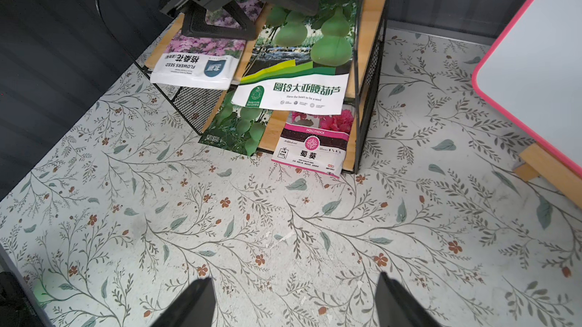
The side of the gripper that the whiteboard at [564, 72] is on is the right.
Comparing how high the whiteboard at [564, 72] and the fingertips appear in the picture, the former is higher.
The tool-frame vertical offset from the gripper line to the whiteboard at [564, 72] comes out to 1.7 in up.
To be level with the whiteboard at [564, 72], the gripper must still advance 8.2 in.
